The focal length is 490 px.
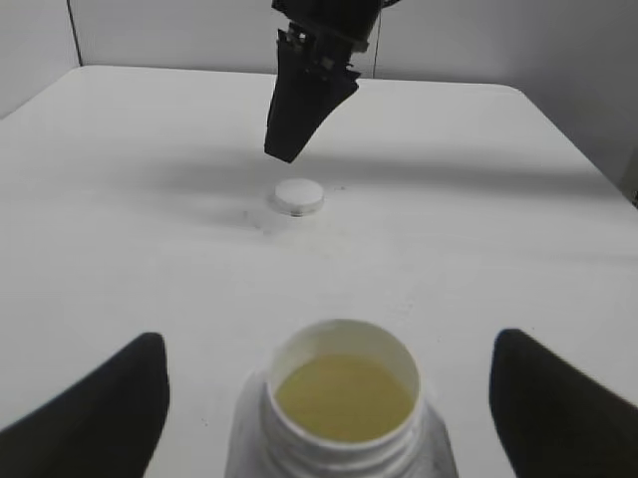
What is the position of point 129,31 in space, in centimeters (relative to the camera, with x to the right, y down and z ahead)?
(-24.8, -25.0, 64.6)

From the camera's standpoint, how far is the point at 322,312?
0.30 m

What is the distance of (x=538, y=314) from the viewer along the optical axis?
0.30m

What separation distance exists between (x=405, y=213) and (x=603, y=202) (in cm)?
17.3

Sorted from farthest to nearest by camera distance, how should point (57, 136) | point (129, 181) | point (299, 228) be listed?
1. point (57, 136)
2. point (129, 181)
3. point (299, 228)

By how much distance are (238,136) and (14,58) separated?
0.26m

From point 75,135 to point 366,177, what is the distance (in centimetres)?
29.0

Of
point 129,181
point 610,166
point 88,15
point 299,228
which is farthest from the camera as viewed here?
point 610,166

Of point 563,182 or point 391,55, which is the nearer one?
point 563,182

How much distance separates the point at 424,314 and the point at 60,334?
21.0 centimetres

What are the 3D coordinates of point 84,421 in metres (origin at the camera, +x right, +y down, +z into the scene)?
(-0.036, 0.031, 0.077)

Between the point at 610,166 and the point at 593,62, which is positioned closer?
the point at 593,62

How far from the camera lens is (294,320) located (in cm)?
29.3

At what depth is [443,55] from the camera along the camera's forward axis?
0.66 metres

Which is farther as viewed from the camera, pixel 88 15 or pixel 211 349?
pixel 88 15

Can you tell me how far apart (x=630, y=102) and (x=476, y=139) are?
12.76 inches

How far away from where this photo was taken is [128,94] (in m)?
0.58

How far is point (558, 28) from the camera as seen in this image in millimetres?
634

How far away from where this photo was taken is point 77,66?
0.66 meters

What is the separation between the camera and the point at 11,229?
35.5 cm

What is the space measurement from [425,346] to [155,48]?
1.832 feet

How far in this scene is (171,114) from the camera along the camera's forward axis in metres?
0.54

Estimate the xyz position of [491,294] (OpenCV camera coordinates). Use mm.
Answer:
(111, 46, 318)
